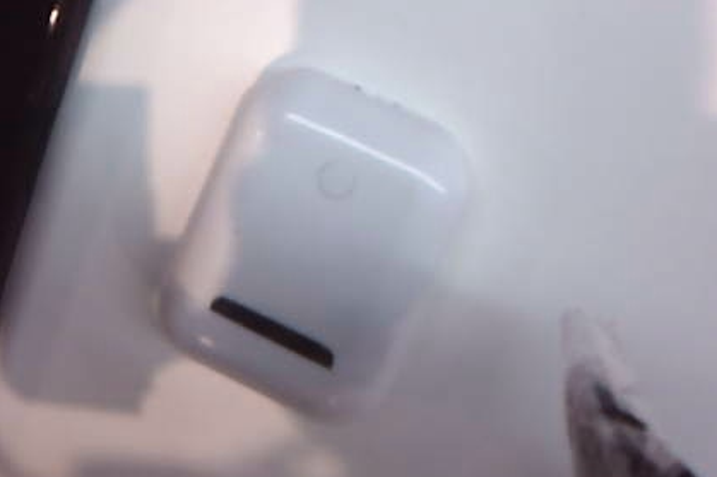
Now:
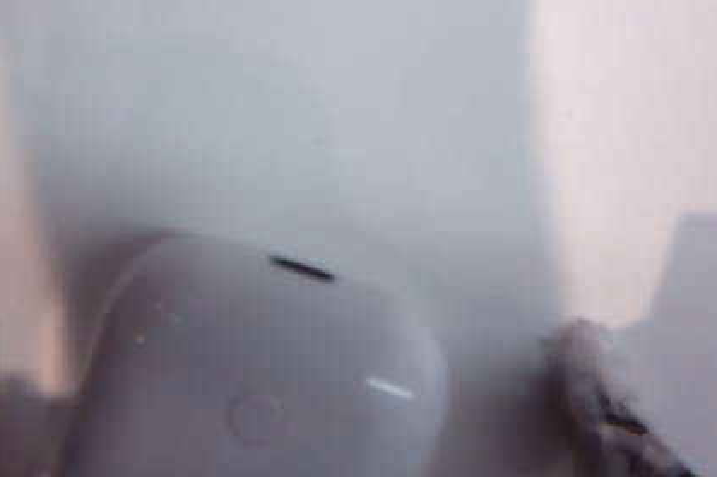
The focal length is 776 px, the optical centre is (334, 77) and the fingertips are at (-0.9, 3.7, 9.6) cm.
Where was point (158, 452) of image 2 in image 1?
[263, 200]
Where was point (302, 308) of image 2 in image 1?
[374, 116]
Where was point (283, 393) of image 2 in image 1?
[355, 168]
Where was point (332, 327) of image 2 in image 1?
[395, 132]
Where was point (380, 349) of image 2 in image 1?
[426, 154]
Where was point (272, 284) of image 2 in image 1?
[356, 100]
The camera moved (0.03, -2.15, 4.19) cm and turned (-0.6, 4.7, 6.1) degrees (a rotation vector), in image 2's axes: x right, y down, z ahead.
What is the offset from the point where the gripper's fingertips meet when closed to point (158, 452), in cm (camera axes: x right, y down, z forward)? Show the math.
Same point in image 1: (263, 200)
Lens distortion: small
Corrected for the turn = (263, 200) rotated by (0.6, -4.7, -6.1) degrees = (212, 203)
Shift in y = 203 - 452 = -249 px
Pixels from centre = 203 - 77 = 126 px
Depth = (focal length * move down - pixels from centre * move ahead) / shift = (776 * (-2.15) - 126 * 4.19) / (-249) = (-1668.4 - 527.94) / (-249) = -2196.34 / (-249) = 8.8 cm
Right of the camera = (x - centre x) * depth / focal length = (158 - 334) * 8.8 / 776 = -2.0 cm
Down from the camera = (y - centre y) * depth / focal length = (452 - 77) * 8.8 / 776 = 4.3 cm
From the fingertips = (right, down, depth) - fingertips = (-2.0, 4.3, 8.8) - (-0.9, 3.7, 9.6) = (-1.1, 0.6, -0.8) cm
Between the fingers? yes
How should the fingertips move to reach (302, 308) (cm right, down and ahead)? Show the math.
Same point in image 1: (374, 116)
Lens distortion: small
Corrected for the turn = (374, 116) rotated by (0.6, -4.7, -6.1) degrees = (314, 107)
Shift in y = 107 - 308 = -201 px
Pixels from centre = 107 - 77 = 30 px
Depth = (focal length * move down - pixels from centre * move ahead) / shift = (776 * (-2.15) - 30 * 4.19) / (-201) = (-1668.4 - 125.7) / (-201) = -1794.1 / (-201) = 8.9 cm
Right of the camera = (x - centre x) * depth / focal length = (302 - 334) * 8.9 / 776 = -0.4 cm
Down from the camera = (y - centre y) * depth / focal length = (308 - 77) * 8.9 / 776 = 2.6 cm
From the fingertips = (right, down, depth) - fingertips = (-0.4, 2.6, 8.9) - (-0.9, 3.7, 9.6) = (0.5, -1.1, -0.7) cm
Between the fingers? maybe
